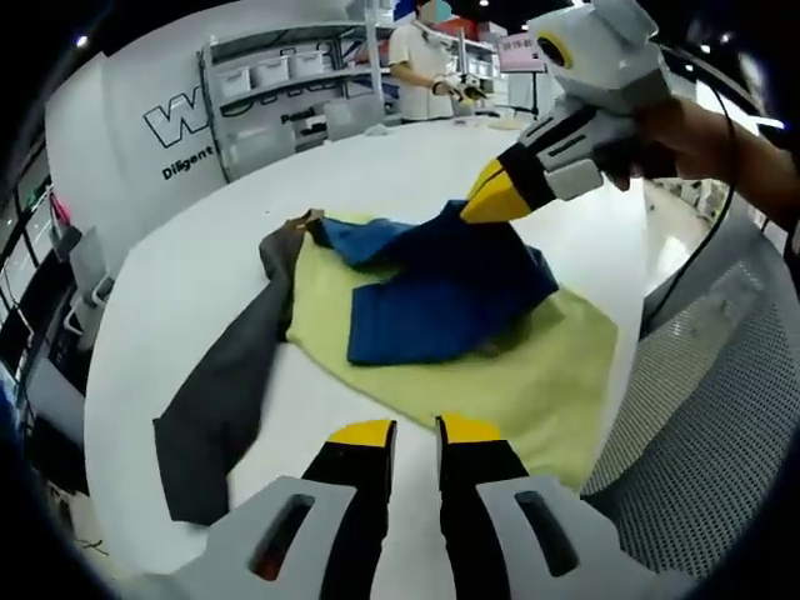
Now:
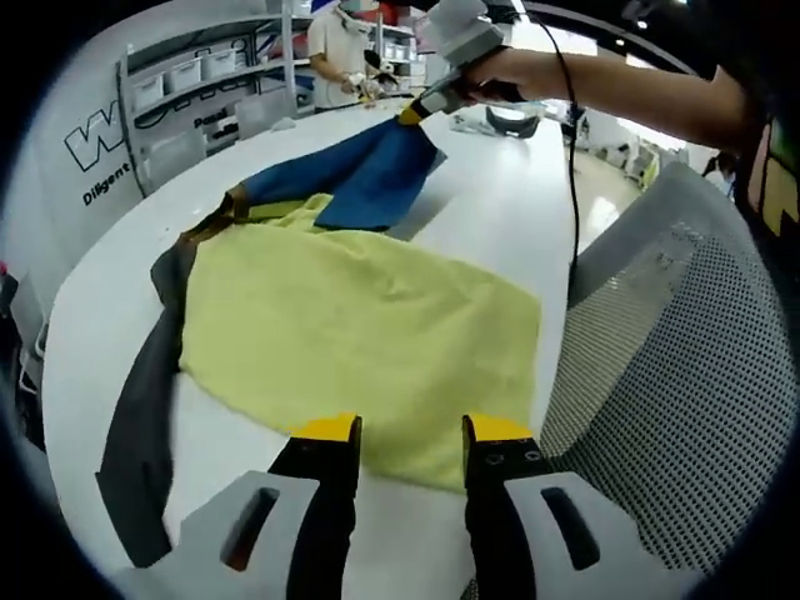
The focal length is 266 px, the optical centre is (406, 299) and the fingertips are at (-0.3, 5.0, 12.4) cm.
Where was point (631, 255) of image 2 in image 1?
[696, 296]
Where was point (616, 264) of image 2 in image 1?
[682, 303]
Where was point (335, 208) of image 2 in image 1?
[442, 227]
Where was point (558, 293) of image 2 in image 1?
[632, 322]
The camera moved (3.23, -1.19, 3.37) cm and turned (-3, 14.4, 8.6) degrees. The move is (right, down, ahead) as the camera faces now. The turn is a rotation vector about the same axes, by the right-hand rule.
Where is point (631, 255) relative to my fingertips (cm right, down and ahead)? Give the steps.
In image 1: (696, 296)
Lens distortion: too large to triangulate
Depth by eye ≈ 18.0 cm
Right of the camera ≈ 21.1 cm
Down from the camera ≈ -4.2 cm
Offset = (right, down, depth) − fingertips = (21.1, -4.2, 18.0) − (-0.3, 5.0, 12.4) = (21.4, -9.2, 5.6) cm
Between the fingers? no
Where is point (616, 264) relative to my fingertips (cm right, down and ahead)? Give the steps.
In image 1: (682, 303)
Lens distortion: too large to triangulate
Depth by eye ≈ 19.5 cm
Right of the camera ≈ 20.2 cm
Down from the camera ≈ -3.4 cm
Offset = (right, down, depth) − fingertips = (20.2, -3.4, 19.5) − (-0.3, 5.0, 12.4) = (20.5, -8.4, 7.1) cm
Between the fingers? no
